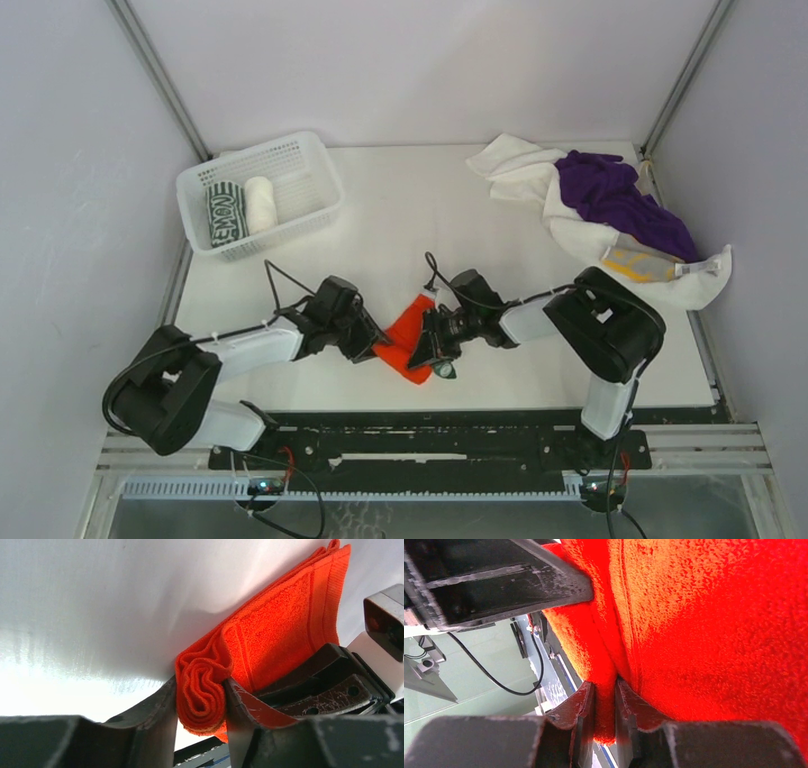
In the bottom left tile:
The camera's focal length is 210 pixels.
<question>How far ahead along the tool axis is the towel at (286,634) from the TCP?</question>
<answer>4 centimeters.</answer>
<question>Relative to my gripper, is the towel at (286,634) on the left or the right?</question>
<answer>Right.</answer>
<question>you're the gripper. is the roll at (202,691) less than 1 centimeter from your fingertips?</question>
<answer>No.</answer>
